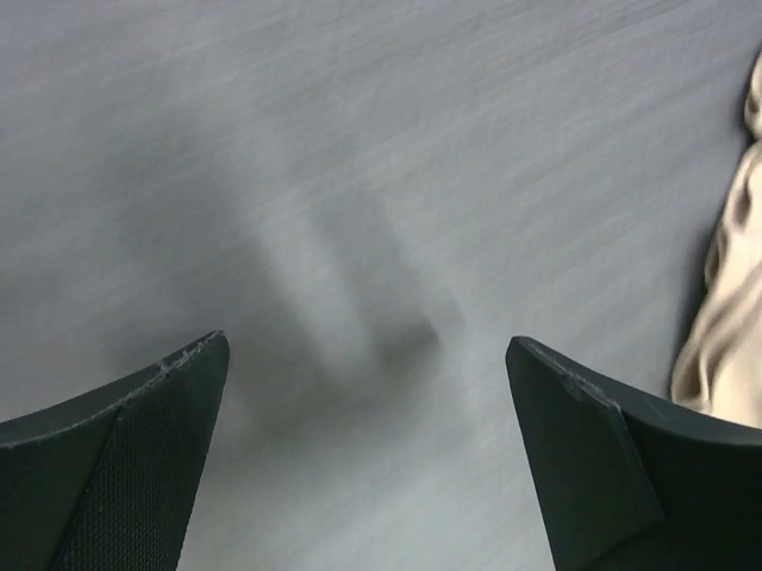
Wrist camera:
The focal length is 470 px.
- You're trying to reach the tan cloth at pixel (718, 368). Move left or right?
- Right, no doubt.
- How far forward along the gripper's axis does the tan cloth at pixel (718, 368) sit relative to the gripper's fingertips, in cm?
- The tan cloth at pixel (718, 368): 2.1 cm.
